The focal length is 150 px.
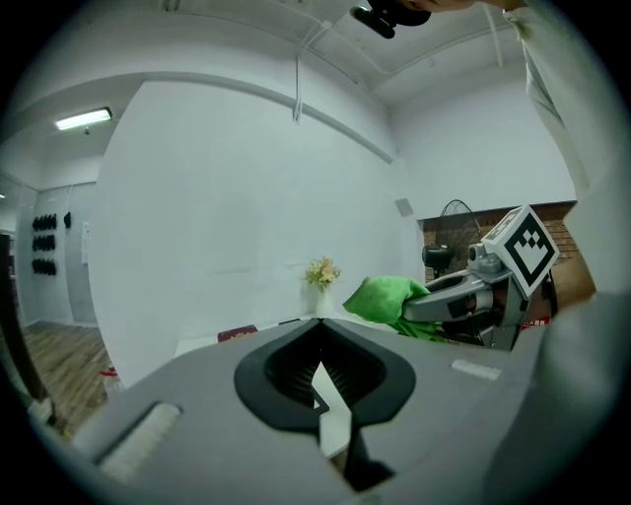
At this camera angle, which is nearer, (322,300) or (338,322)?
(338,322)

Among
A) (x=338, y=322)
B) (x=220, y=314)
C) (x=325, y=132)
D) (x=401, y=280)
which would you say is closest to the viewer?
(x=338, y=322)

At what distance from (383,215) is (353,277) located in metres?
0.704

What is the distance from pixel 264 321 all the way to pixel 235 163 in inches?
30.42

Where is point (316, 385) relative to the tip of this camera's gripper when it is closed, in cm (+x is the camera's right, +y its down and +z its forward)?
(-0.9, 30.6, 20.8)

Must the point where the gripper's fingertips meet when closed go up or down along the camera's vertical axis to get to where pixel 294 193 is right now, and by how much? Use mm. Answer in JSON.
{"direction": "up", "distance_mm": 367}

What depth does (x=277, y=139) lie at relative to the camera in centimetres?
71.4

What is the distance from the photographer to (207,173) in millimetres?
526

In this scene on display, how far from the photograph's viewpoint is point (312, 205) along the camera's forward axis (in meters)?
0.844

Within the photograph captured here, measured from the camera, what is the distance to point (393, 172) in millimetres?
1535

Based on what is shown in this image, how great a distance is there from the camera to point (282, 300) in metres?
0.723

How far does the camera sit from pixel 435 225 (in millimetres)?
1432

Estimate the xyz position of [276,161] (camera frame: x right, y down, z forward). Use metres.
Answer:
(-0.219, -0.484, 0.716)

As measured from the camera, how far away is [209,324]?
1.704 ft

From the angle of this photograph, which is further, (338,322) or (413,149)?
(413,149)

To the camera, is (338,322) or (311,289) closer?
(338,322)

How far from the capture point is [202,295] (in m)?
0.518

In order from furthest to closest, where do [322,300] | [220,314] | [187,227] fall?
[322,300], [220,314], [187,227]

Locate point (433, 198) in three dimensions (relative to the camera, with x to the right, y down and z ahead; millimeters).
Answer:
(1249, -564, 1317)

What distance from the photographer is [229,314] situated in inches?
22.56

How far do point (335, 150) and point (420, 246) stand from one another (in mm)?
1375

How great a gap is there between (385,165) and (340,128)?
73.3 cm

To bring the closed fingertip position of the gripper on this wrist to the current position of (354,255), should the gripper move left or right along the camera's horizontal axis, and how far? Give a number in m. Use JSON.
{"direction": "right", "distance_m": 0.260}

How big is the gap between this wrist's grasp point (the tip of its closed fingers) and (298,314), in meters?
0.729

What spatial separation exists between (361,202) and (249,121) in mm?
936

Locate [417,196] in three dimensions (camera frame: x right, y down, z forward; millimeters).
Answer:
(1133, -615, 1444)

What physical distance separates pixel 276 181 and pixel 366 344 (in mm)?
803
